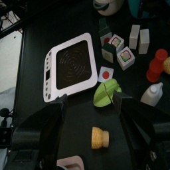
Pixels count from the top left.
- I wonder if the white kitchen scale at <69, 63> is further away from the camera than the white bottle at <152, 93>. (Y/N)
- Y
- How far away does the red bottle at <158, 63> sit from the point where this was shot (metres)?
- ~0.224 metres
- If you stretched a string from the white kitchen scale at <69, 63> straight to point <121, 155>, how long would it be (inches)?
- ~9.5 inches
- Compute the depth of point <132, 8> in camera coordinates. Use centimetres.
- ~32.5 centimetres
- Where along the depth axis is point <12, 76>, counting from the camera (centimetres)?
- ~153.5 centimetres
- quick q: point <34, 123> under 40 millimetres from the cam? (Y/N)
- N
